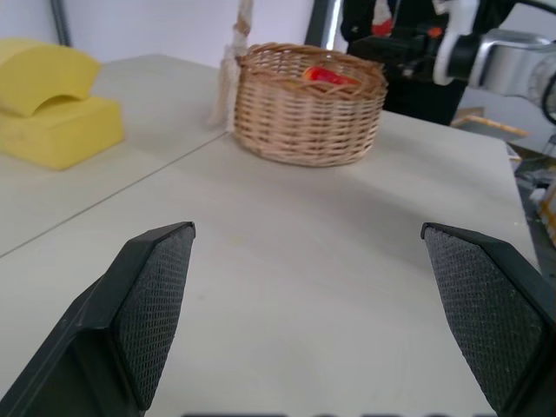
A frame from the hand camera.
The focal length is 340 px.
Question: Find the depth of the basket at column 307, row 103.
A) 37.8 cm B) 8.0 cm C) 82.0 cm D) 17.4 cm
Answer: A)

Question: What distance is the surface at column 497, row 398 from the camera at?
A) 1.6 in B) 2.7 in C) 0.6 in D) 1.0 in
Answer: B)

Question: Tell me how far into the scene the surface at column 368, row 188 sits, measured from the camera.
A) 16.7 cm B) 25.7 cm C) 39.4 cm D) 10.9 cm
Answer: C)

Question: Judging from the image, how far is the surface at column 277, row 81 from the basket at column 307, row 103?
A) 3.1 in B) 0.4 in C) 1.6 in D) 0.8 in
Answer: C)

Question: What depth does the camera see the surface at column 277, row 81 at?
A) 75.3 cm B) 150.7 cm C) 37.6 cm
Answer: C)

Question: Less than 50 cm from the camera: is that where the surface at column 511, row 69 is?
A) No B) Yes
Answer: B)

